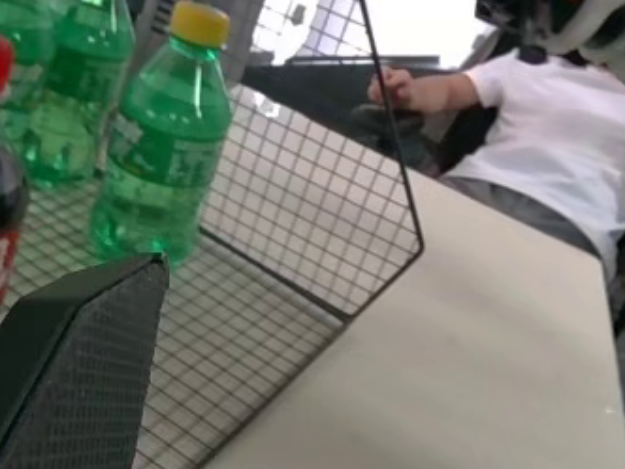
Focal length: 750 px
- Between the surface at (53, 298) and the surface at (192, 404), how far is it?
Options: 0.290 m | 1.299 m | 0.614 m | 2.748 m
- 0.290 m
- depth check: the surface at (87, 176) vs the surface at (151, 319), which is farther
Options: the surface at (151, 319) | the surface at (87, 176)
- the surface at (87, 176)
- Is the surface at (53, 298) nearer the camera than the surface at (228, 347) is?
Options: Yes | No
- Yes
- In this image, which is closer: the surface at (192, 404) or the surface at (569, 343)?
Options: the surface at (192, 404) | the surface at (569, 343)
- the surface at (192, 404)
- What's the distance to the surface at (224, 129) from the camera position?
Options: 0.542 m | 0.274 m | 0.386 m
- 0.386 m
